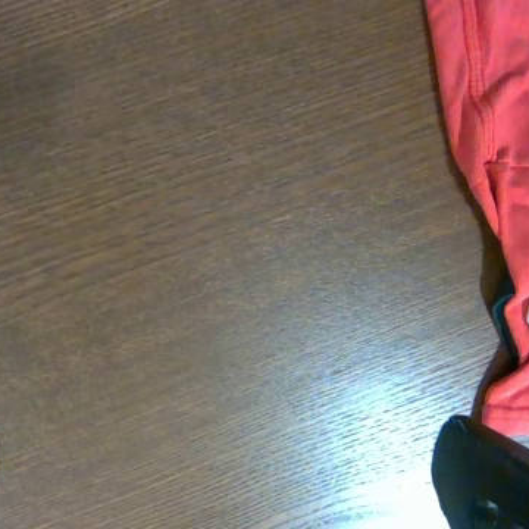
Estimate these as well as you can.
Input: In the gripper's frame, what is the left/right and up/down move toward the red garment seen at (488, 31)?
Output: 0.130 m right / 0.078 m up
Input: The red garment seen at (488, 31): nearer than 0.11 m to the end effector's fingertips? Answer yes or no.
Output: no
